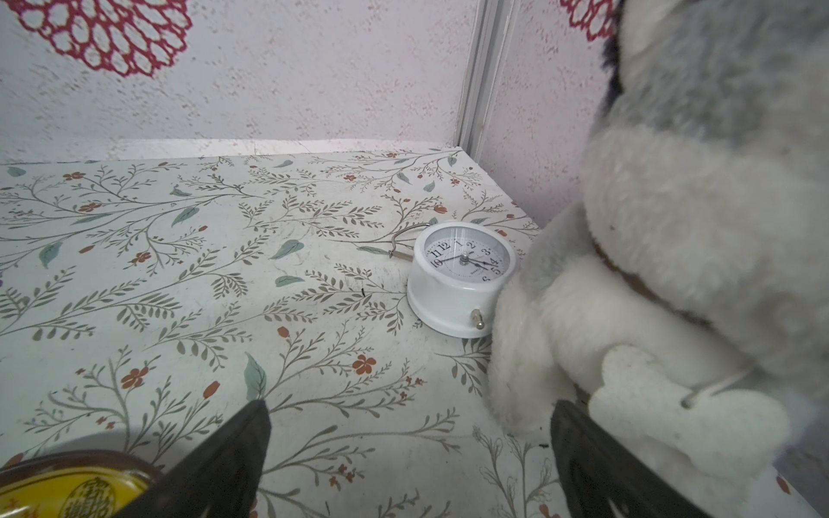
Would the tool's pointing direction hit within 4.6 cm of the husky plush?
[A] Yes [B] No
[B] No
